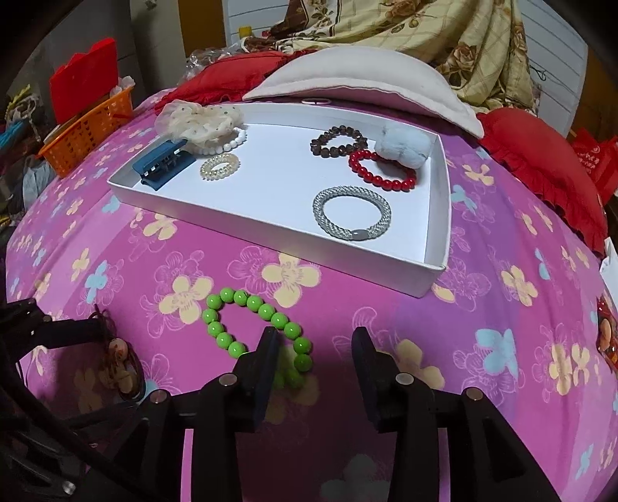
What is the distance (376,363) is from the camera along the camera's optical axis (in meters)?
0.088

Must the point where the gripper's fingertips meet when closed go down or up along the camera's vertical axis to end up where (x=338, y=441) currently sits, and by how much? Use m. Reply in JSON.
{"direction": "down", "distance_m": 0.047}

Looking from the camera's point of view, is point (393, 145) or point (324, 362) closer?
point (324, 362)

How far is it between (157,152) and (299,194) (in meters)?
0.189

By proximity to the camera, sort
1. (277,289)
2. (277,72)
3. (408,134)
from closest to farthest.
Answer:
(277,289), (408,134), (277,72)

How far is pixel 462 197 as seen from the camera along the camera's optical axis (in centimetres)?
19.2

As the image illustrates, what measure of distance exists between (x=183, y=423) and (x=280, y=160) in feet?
0.767

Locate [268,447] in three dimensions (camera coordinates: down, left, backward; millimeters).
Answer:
(86, 21, -95)

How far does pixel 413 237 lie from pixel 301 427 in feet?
0.483

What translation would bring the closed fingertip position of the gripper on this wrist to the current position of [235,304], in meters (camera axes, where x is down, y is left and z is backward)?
(-0.018, 0.047, -0.010)

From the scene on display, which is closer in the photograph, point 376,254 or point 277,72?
point 376,254

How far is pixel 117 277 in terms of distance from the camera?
151 mm

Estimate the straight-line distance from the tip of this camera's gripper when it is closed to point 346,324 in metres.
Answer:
0.021

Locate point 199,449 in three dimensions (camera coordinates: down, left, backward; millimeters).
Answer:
(46, 30, -45)

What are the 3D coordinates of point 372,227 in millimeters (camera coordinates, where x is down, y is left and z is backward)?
(-34, -44, -165)

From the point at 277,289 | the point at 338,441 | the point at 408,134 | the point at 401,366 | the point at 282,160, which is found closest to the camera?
the point at 338,441

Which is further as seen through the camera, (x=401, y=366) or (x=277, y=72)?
(x=277, y=72)

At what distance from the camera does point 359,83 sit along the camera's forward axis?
282mm

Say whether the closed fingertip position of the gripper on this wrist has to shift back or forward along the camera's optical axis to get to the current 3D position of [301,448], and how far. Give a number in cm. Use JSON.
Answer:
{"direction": "back", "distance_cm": 3.4}

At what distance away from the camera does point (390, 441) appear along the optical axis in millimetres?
95

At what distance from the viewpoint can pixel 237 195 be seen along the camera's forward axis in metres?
0.194

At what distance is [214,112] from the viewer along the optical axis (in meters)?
0.245

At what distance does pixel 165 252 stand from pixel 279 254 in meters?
0.094

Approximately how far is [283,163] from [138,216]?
16.0 centimetres

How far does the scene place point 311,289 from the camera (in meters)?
0.145

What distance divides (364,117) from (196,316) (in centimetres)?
27.3

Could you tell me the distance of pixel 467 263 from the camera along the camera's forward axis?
0.153m
